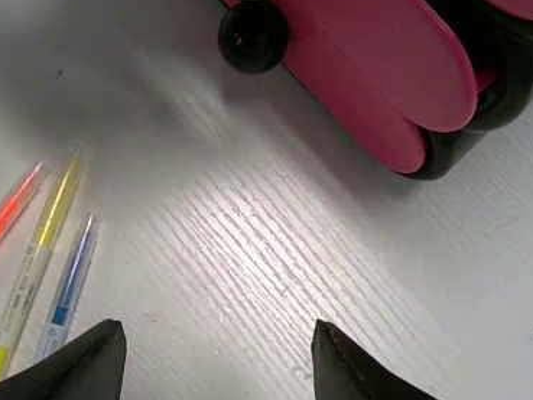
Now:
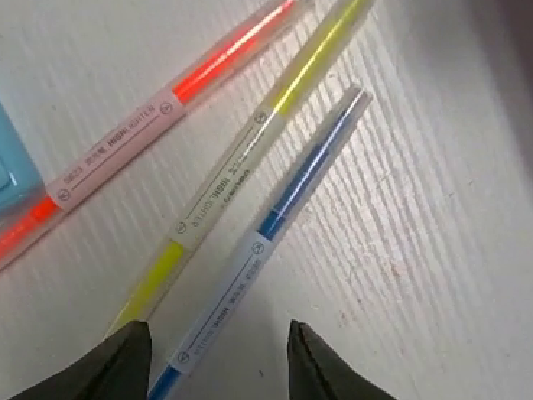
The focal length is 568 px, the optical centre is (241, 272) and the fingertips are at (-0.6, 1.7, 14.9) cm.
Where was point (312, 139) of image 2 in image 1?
[70, 253]
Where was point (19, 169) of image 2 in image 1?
out of view
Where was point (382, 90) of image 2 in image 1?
[107, 209]
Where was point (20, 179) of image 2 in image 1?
out of view
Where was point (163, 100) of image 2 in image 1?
out of view
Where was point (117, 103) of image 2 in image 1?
out of view
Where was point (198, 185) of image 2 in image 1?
[5, 304]
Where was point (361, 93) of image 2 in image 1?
[92, 214]
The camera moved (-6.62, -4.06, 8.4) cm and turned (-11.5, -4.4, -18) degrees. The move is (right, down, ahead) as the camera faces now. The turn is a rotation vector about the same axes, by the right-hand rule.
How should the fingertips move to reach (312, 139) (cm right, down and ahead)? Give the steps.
In image 1: (70, 253)
Lens distortion: small
With the camera's turn undone = (70, 253) rotated by (11.5, 4.4, 18) degrees = (143, 93)
Parallax in x = 143 - 312 = -169 px
Pixels from centre = 143 - 241 = -98 px
Depth = (focal length * move right - pixels from centre * move ahead) / parallax = (568 * (-6.62) - (-98) * 8.4) / (-169) = (-3760.16 - (-823.2)) / (-169) = -2936.96 / (-169) = 17.4 cm
Right of the camera = (x - centre x) * depth / focal length = (312 - 241) * 17.4 / 568 = 2.2 cm
Down from the camera = (y - centre y) * depth / focal length = (139 - 272) * 17.4 / 568 = -4.1 cm
Offset = (right, down, depth) - fingertips = (2.2, -4.1, 17.4) - (-0.6, 1.7, 14.9) = (2.8, -5.8, 2.5) cm
Would the fingertips close on that exact spot? no
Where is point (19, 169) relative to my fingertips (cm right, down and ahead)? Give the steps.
In image 1: out of view, so can't triangulate
Depth ≈ 16.9 cm
Right of the camera = (x - centre x) * depth / focal length = (19 - 241) * 16.9 / 568 = -6.6 cm
Down from the camera = (y - centre y) * depth / focal length = (169 - 272) * 16.9 / 568 = -3.1 cm
Offset = (right, down, depth) - fingertips = (-6.6, -3.1, 16.9) - (-0.6, 1.7, 14.9) = (-6.0, -4.8, 2.0) cm
Would the fingertips close on that exact spot? no
